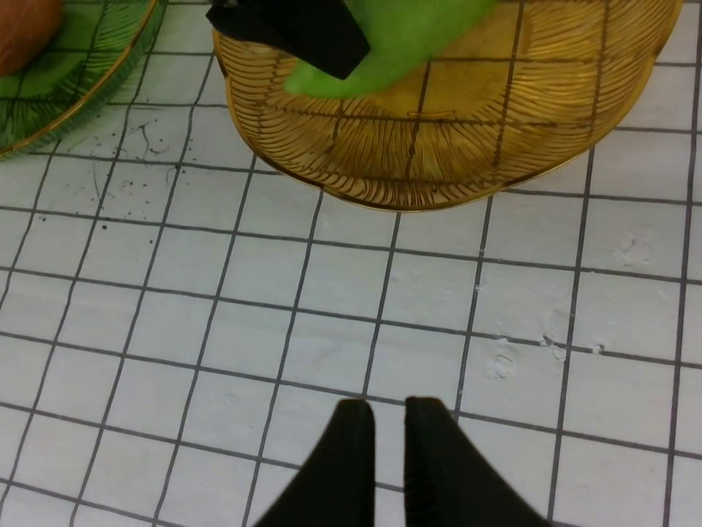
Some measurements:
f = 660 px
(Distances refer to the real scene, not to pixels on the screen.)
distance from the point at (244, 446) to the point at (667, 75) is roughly 29.7 centimeters
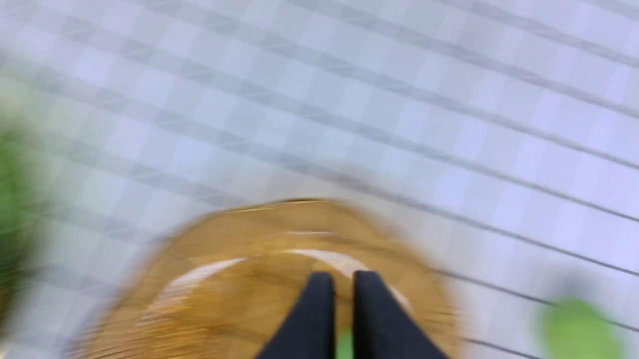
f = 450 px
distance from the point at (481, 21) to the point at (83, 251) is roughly 33.3 centimeters
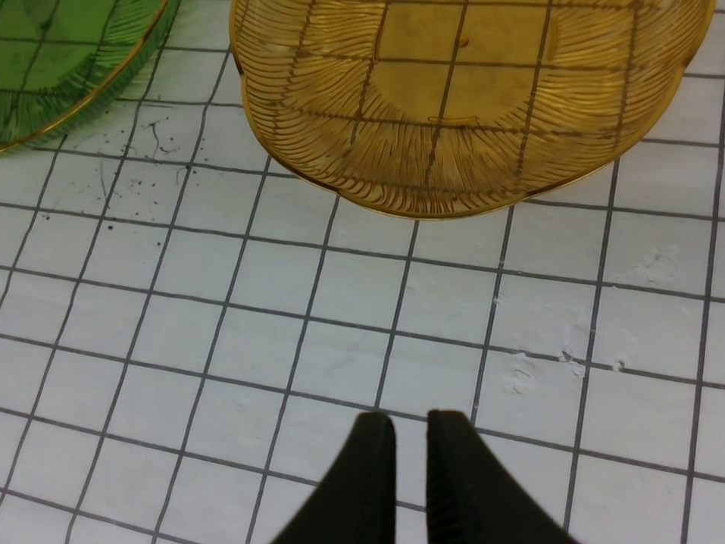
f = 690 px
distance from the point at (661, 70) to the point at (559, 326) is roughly 13.5 centimeters
